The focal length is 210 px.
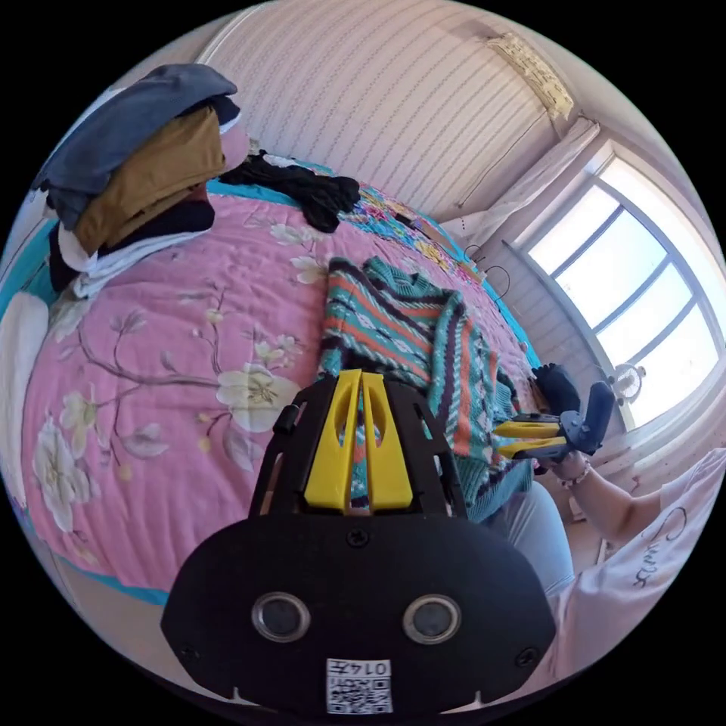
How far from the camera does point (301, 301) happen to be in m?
0.34

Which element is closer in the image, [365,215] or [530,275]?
[365,215]

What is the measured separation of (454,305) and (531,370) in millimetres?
597

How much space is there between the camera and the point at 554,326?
125.2cm

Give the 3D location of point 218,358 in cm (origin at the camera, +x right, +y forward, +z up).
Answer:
(-17.2, 21.6, 1.5)

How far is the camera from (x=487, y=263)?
5.622 feet

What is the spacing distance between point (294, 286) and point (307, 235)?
0.22 meters

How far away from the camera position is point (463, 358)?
0.43 metres

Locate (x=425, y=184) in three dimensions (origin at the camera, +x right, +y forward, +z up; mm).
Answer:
(515, 1359, 1577)

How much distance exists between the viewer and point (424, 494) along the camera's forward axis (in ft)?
0.20

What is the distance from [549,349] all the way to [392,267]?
158.9cm

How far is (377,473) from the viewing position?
69 millimetres

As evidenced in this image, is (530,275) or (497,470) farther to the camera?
(530,275)

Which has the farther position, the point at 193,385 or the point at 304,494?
the point at 193,385

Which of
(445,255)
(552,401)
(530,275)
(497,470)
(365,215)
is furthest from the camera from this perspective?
(530,275)

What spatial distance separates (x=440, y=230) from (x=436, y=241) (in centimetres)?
51.2

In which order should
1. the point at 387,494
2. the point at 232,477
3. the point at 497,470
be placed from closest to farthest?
the point at 387,494
the point at 232,477
the point at 497,470

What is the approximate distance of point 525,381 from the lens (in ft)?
2.23

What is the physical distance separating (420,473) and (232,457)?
0.643ft

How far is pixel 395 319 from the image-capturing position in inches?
16.33

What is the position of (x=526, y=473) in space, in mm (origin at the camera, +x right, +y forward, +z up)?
(409, 408, -258)

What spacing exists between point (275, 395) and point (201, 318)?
0.479 feet

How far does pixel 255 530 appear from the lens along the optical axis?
0.04m
